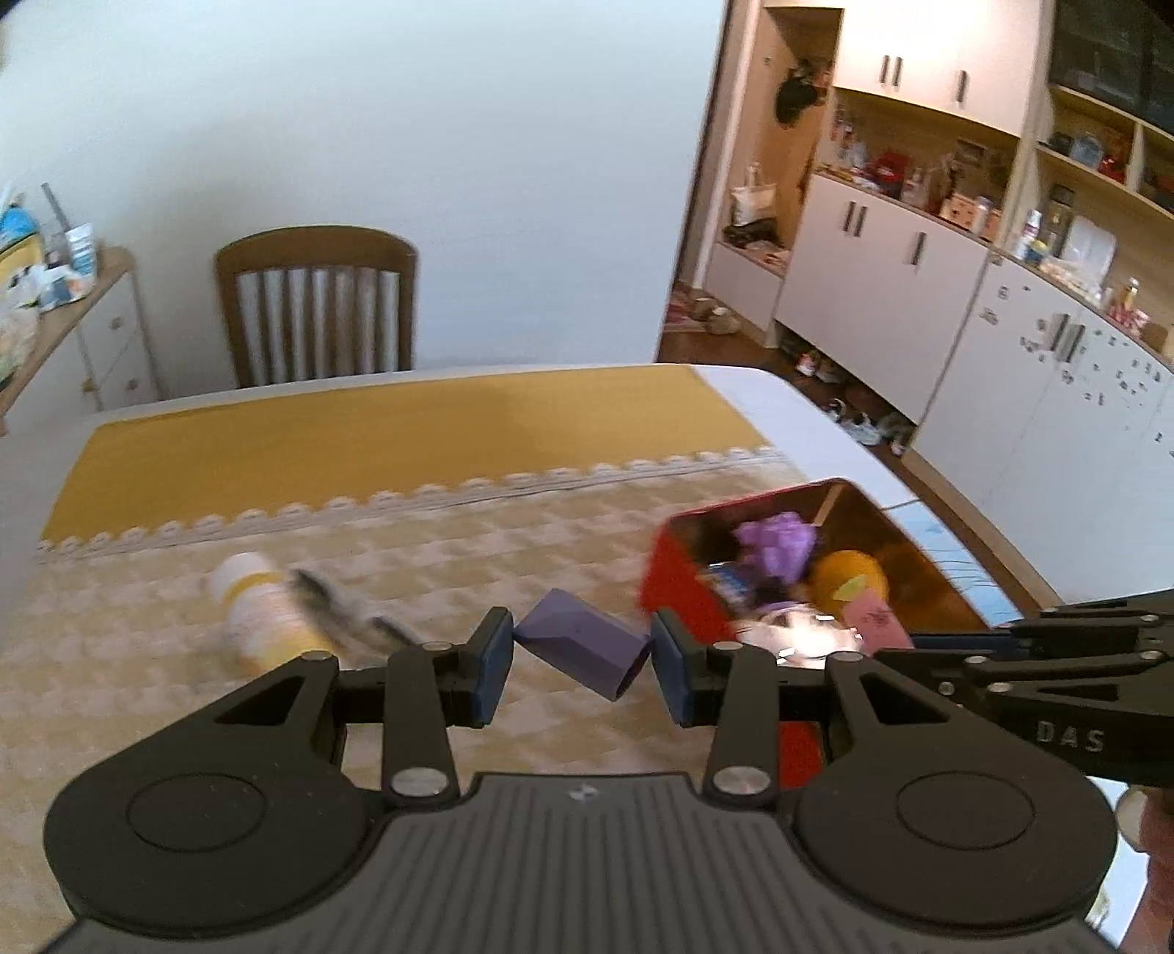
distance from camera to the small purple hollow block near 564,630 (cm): 14.3
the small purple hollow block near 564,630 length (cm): 3.4
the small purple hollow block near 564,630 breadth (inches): 0.8
